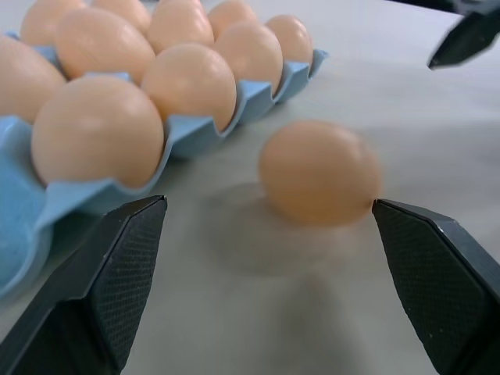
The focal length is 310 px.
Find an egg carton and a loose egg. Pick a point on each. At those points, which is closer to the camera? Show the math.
Egg carton: pixel (257, 94), depth ≈ 16.1 cm
Loose egg: pixel (319, 171), depth ≈ 10.6 cm
Depths: 10.6 < 16.1
Answer: loose egg
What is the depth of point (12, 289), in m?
0.095
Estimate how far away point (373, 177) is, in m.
0.109
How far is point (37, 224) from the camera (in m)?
0.096
